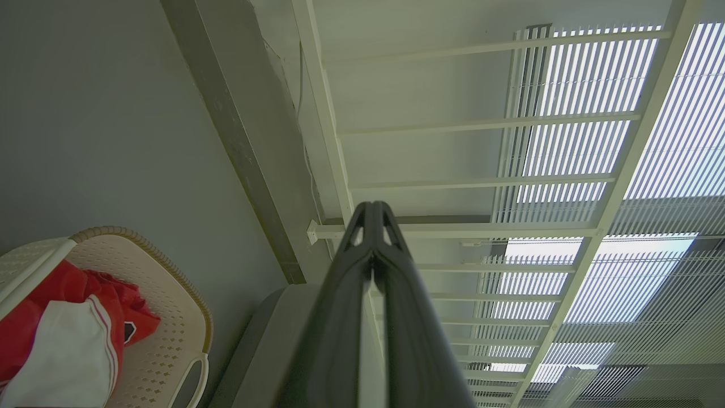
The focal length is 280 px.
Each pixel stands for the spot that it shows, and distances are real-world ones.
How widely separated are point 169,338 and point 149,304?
0.222 feet

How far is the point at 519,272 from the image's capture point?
42.35 inches

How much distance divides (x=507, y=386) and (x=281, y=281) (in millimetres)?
1461

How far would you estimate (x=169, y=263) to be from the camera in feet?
1.266

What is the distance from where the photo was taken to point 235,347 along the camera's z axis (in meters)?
0.703

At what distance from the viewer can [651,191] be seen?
963 mm

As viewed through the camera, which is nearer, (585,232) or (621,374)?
(585,232)

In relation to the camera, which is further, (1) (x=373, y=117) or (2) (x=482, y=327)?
(2) (x=482, y=327)

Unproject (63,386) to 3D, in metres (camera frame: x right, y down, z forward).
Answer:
(-0.351, 0.226, 0.296)

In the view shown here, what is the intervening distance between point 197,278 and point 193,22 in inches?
21.11

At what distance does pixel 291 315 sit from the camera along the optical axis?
68.7 cm

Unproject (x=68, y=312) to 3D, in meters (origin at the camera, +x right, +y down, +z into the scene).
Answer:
(-0.350, 0.141, 0.310)

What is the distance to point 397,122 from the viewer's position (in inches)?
39.33

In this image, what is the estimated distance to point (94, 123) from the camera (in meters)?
0.412

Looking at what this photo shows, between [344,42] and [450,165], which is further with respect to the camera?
[450,165]

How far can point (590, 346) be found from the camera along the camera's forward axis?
1.441 metres

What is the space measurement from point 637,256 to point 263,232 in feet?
4.871
